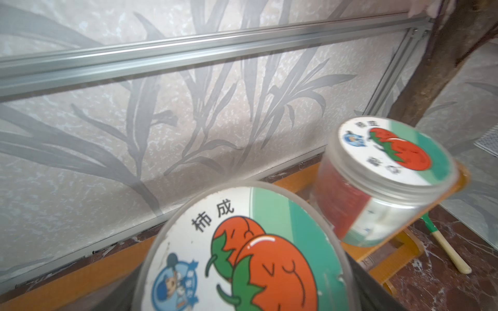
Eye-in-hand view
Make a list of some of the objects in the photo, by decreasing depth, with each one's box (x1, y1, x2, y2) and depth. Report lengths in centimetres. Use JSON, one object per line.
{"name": "silver metal frame", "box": [363, 18, 432, 115], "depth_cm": 49.5}
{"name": "silver metal frame", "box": [0, 13, 427, 98], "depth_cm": 39.1}

